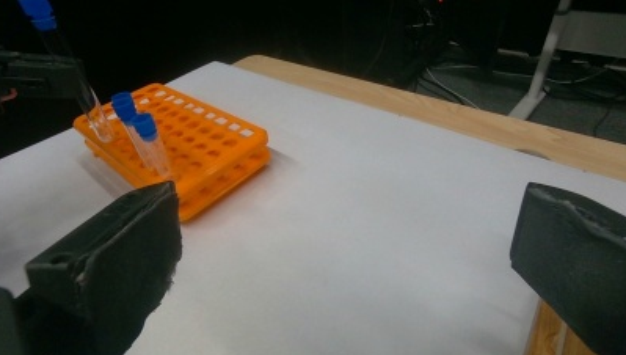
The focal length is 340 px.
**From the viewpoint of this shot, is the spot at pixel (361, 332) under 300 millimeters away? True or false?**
true

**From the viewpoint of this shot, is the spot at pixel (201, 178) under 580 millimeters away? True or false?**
true

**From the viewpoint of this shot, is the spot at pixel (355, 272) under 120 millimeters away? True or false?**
false

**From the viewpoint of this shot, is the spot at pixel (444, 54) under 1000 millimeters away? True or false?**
false

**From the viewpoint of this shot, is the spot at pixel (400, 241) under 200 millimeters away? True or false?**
false

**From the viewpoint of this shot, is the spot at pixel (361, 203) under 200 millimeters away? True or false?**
false

